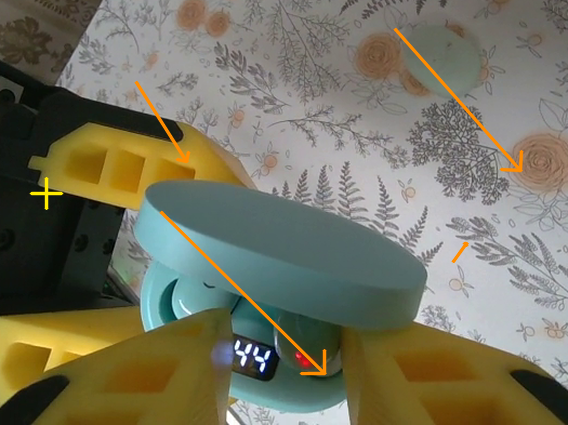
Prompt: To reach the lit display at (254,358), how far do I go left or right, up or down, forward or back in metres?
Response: left: 0.007 metres / down: 0.011 metres / forward: 0.001 metres

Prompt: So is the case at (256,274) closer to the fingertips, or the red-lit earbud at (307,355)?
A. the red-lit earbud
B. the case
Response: A

